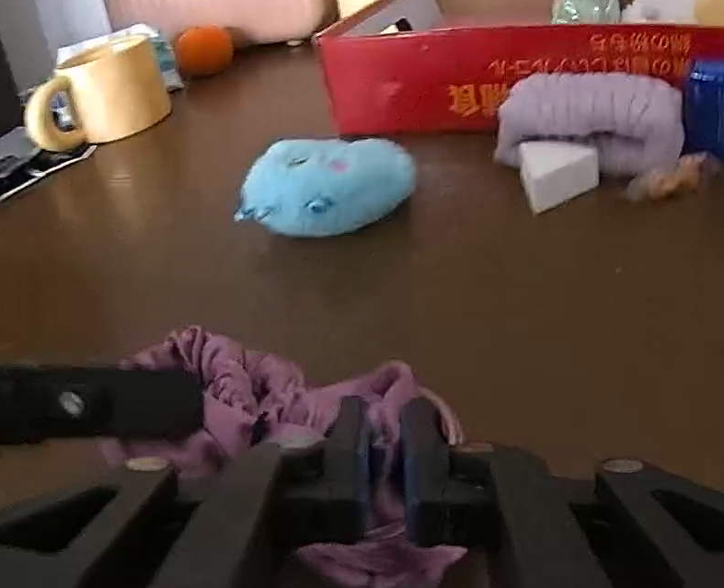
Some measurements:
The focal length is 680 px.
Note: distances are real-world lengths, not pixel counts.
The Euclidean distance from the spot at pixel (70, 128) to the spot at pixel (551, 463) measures 54 cm.
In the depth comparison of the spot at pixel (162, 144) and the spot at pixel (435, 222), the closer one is the spot at pixel (435, 222).
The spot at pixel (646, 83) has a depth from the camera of 33 cm.
